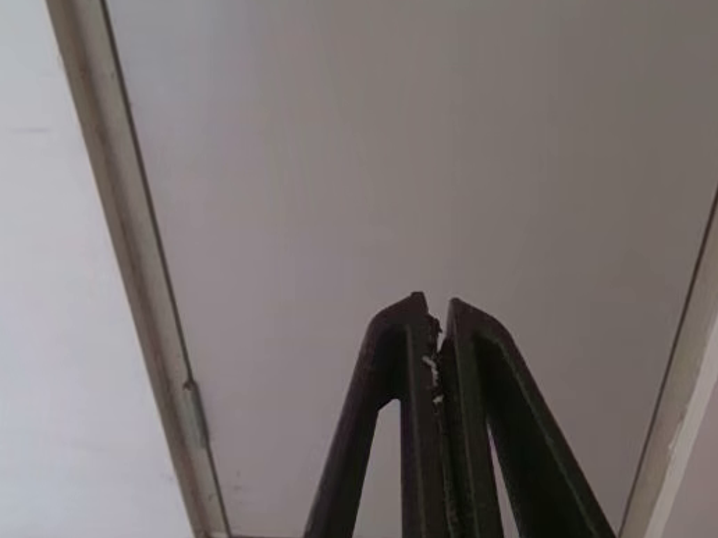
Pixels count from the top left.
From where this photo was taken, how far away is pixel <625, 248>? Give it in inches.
roughly 33.3 in
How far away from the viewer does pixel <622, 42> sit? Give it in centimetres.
roughly 72.8 cm
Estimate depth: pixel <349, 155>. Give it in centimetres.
roughly 80.4 cm
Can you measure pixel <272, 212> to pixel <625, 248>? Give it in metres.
roughly 0.323 m
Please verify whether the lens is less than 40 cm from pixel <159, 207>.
no
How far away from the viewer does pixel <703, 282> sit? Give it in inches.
roughly 34.1 in
